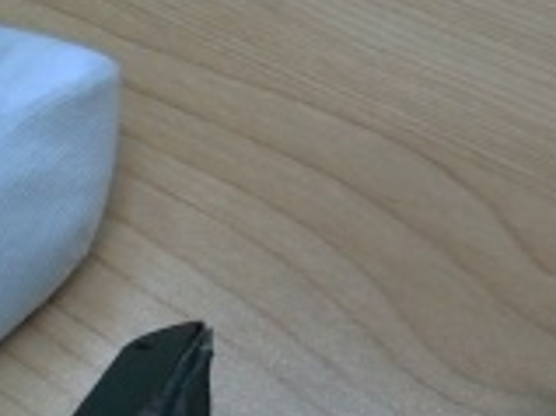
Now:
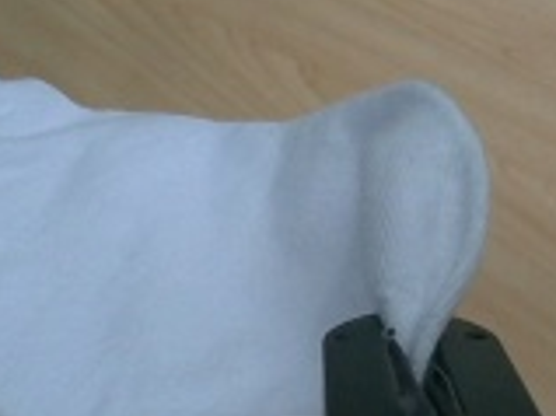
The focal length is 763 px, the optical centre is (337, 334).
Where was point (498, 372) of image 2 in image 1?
on the gripper
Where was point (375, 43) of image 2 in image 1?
out of view
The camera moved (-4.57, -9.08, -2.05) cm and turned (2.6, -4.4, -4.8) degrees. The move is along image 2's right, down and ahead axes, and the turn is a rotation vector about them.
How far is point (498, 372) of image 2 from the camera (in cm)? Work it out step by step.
Match in image 1: it moves with the camera, so can't triangulate
Depth by eye ~ 9.0 cm
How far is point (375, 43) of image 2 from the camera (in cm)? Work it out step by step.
Match in image 1: out of view, so can't triangulate
Depth by eye ~ 27.6 cm
